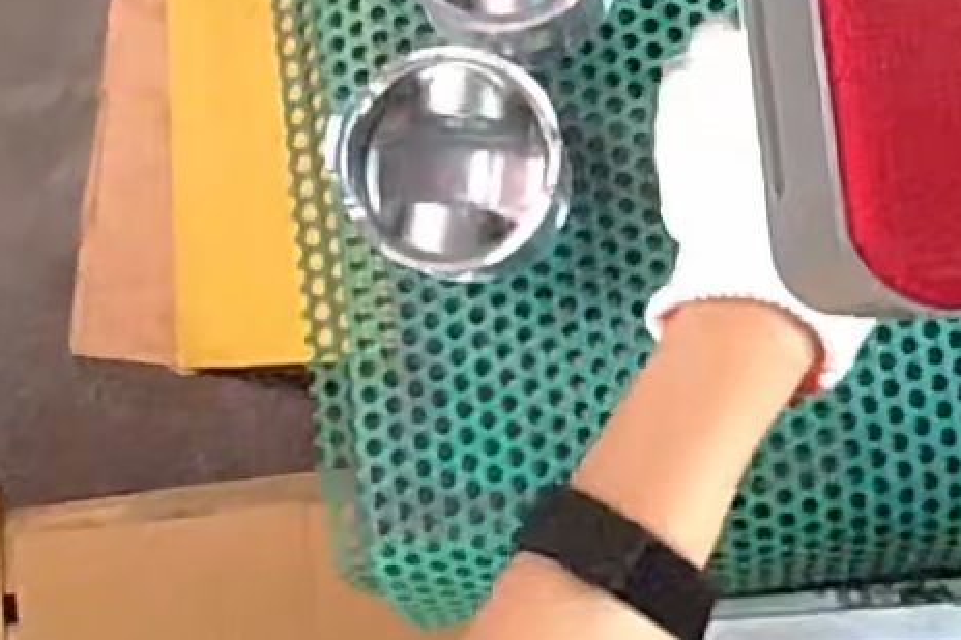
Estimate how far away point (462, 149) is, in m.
0.494
